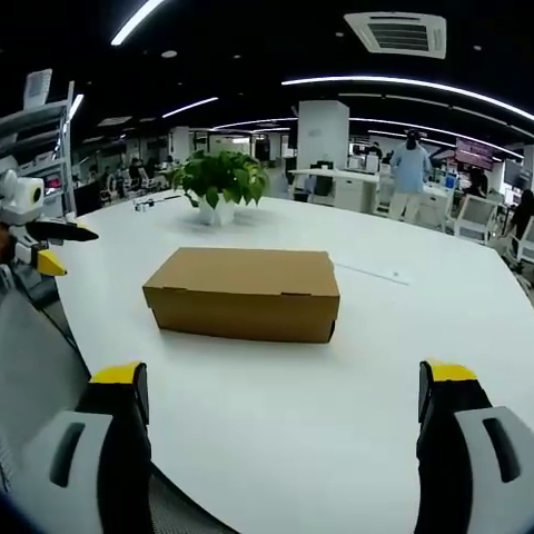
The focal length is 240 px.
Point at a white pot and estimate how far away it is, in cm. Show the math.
Position in the image: (220, 216)
Endpoints: (199, 209), (234, 209)
Span in the image = 234 - 199 = 35 px
Actual span ≈ 13.6 cm
Depth = focal length · actual span / span in the image = 240 · 13.6 / 35 = 93.3 cm
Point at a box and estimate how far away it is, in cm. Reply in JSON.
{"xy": [263, 295], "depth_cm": 31.1}
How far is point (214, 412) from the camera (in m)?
0.24
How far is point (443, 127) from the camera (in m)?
4.14
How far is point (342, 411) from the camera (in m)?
0.24
